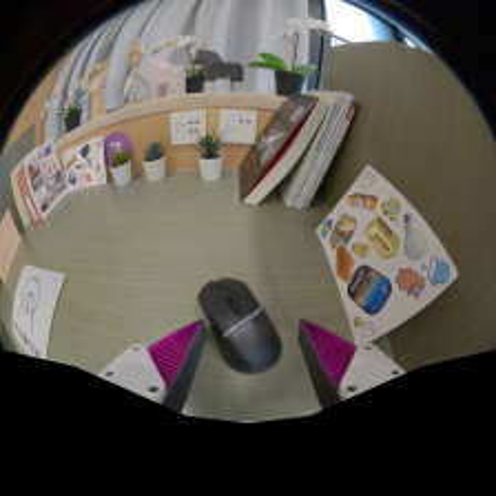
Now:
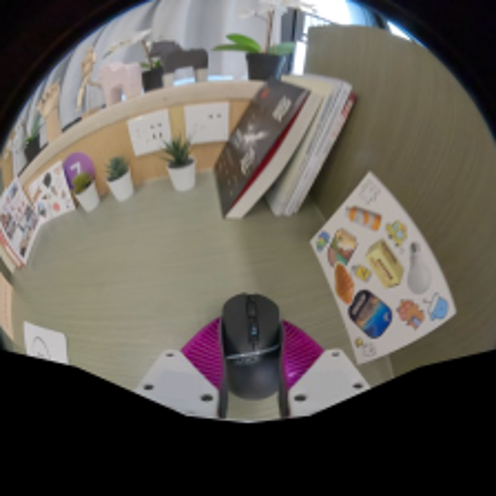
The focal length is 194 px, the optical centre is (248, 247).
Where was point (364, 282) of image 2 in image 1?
[362, 258]
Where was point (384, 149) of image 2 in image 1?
[378, 143]
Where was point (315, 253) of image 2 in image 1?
[320, 239]
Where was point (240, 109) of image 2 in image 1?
[266, 118]
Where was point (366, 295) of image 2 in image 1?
[364, 271]
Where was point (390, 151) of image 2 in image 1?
[383, 143]
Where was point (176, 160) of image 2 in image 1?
[207, 152]
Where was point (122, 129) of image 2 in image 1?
[165, 120]
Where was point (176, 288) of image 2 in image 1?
[186, 247]
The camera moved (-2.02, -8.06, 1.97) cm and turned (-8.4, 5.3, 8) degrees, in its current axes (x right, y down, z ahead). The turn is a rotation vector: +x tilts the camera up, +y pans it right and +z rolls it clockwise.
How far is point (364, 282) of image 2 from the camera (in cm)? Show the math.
In image 1: (362, 258)
Lens distortion: too large to triangulate
Depth ≈ 20.6 cm
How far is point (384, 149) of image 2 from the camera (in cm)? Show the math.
In image 1: (378, 143)
Lens distortion: too large to triangulate
Depth ≈ 16.4 cm
